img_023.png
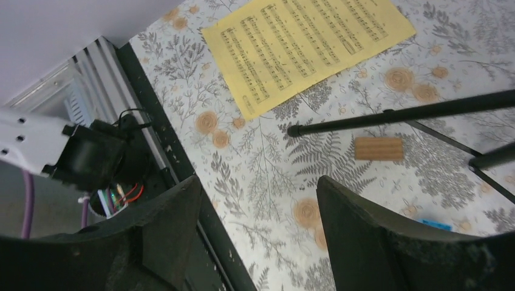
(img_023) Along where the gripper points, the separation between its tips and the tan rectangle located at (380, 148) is 145mm.
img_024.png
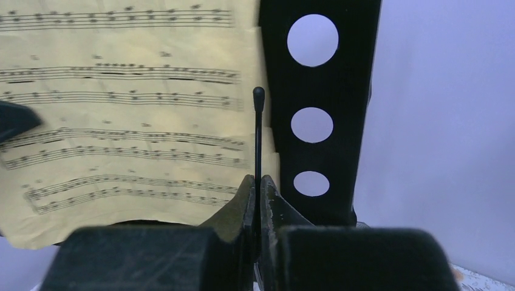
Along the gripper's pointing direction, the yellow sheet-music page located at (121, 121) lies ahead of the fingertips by 40mm.
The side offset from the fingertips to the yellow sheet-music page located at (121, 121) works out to 89mm to the left.
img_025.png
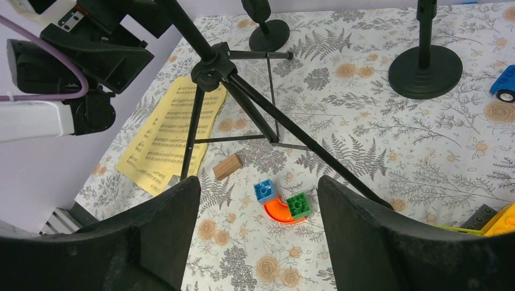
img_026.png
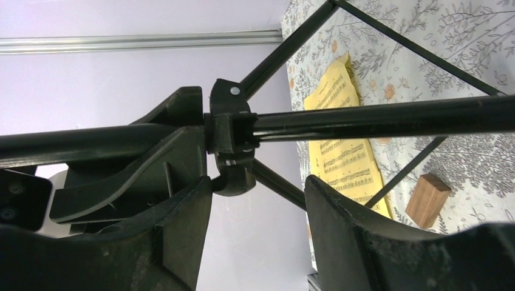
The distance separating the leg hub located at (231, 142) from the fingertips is 31mm.
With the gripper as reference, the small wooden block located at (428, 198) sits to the right.
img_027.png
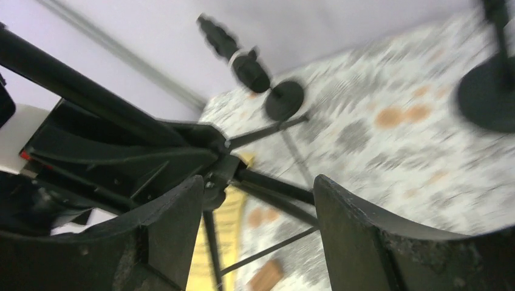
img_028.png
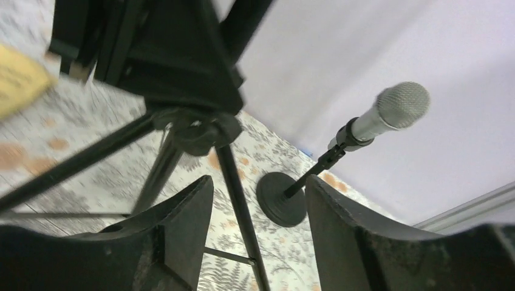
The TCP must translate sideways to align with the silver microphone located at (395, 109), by 140mm to the right.
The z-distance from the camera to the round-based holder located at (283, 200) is 483mm.
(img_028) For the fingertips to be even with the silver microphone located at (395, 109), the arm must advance 121mm.
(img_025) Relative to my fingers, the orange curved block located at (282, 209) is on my right.
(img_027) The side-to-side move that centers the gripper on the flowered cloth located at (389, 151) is 189mm to the right.
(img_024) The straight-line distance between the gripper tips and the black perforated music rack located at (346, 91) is 67mm.
